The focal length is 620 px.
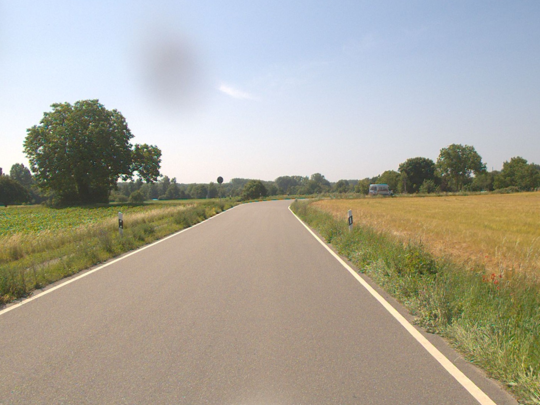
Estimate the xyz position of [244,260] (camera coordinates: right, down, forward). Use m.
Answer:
(-0.60, 1.30, 14.45)

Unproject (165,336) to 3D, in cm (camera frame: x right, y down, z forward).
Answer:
(-115, 141, 683)

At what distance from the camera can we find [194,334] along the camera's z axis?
685cm

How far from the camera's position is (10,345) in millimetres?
6712

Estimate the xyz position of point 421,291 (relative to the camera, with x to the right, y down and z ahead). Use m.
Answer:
(2.10, 1.17, 8.52)

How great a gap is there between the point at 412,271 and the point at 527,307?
3426 mm

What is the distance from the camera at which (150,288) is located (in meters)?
10.4

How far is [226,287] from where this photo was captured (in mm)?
10282

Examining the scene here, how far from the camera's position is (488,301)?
753 centimetres

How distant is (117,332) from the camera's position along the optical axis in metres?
7.15

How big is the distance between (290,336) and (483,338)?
2007 millimetres

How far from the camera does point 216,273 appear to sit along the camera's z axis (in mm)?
12061

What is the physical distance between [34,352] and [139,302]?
271 centimetres

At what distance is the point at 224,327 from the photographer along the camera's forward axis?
7.25m

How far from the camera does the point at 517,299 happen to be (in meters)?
6.77

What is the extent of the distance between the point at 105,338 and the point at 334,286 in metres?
4.62

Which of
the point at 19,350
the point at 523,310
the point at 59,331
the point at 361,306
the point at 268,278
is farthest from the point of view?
the point at 268,278

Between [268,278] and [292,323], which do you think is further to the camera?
[268,278]

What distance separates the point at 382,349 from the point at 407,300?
2.91 metres

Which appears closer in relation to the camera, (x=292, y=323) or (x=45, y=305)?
(x=292, y=323)

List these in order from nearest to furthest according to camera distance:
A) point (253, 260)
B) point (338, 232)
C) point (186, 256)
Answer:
point (253, 260) → point (186, 256) → point (338, 232)

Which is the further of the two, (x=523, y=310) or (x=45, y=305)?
(x=45, y=305)

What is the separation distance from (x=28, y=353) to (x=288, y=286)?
4.95 metres
